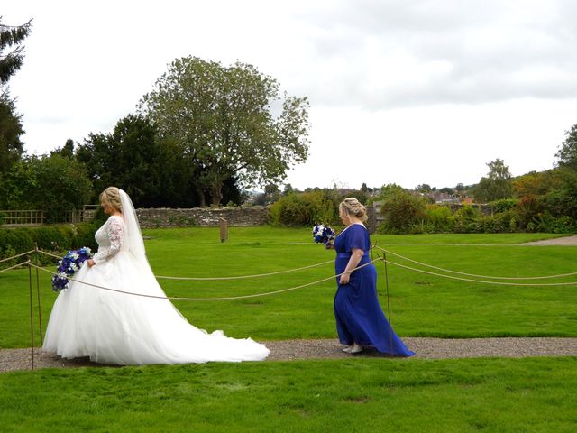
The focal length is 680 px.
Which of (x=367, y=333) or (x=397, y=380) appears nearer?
(x=397, y=380)

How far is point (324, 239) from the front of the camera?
968 cm

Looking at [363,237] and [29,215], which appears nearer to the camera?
[363,237]

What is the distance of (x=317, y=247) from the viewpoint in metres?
26.9

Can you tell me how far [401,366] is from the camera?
7.91 meters

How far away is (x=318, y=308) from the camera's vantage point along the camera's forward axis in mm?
12773

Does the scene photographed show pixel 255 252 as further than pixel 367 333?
Yes

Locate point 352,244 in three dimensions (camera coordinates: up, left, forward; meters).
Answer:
(-0.37, -0.83, 8.70)

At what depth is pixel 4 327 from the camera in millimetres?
11062

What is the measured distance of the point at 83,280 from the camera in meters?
8.37

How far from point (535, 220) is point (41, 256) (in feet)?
73.8

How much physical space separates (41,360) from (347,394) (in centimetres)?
405

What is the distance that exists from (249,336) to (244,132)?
47.5 meters

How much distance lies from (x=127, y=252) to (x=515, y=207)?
95.8ft

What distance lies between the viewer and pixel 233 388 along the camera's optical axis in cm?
708

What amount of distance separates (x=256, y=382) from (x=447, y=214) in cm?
2940

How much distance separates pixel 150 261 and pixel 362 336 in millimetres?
15449

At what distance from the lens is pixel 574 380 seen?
7.27 meters

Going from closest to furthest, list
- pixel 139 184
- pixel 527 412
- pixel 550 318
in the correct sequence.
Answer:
1. pixel 527 412
2. pixel 550 318
3. pixel 139 184

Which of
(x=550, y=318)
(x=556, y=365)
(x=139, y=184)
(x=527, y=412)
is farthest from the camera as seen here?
(x=139, y=184)

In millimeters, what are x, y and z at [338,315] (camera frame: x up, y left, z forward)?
(-1295, -657, 8875)

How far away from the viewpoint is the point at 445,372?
765 centimetres

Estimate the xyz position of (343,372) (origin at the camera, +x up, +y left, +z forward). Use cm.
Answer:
(-176, -62, 765)
